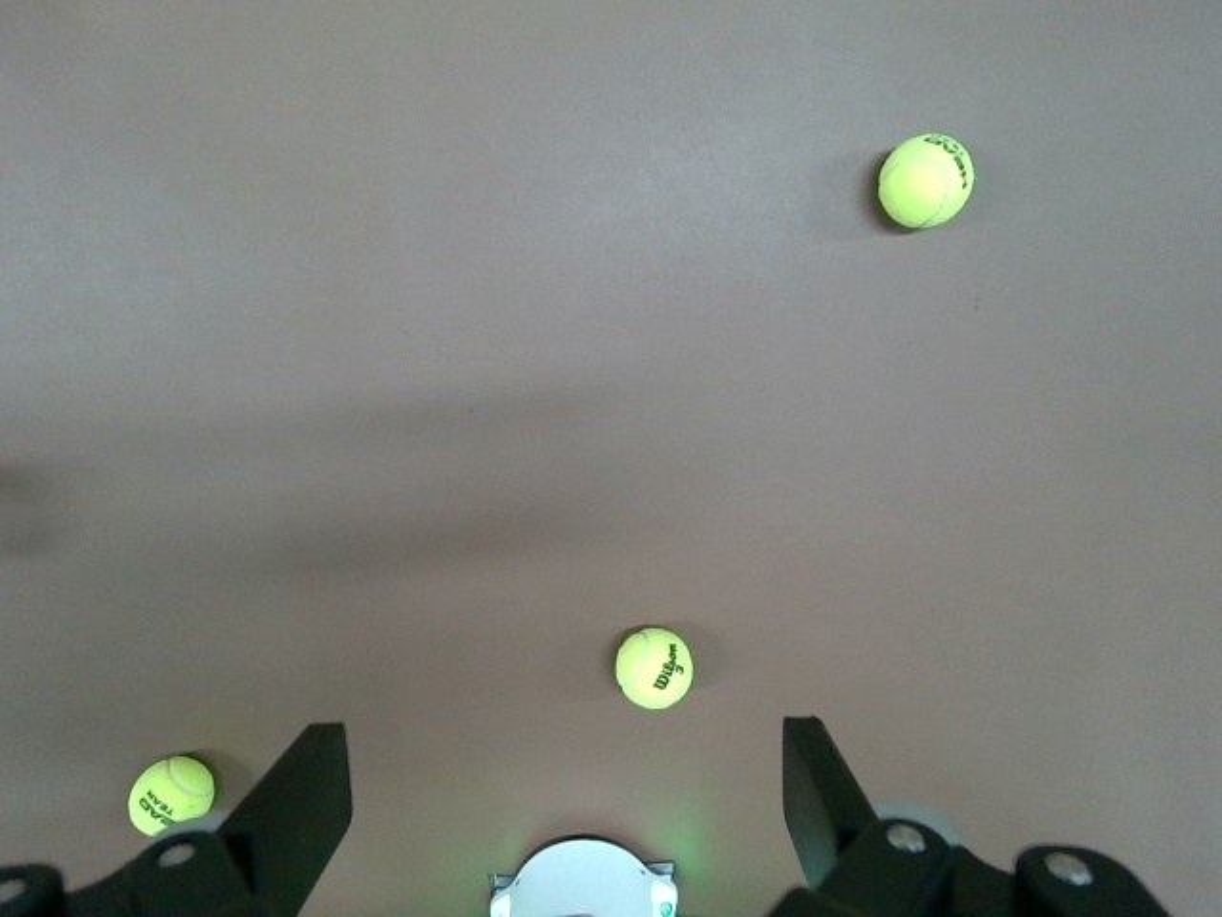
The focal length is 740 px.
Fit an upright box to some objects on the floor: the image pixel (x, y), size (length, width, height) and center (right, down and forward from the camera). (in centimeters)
- yellow tennis ball: [925, 182]; [6.4, 6.2, 4.9]; [23.2, -20.8, 55.6] cm
- yellow tennis ball: [653, 667]; [6.3, 5.7, 5.6]; [3.7, 17.8, 65.6] cm

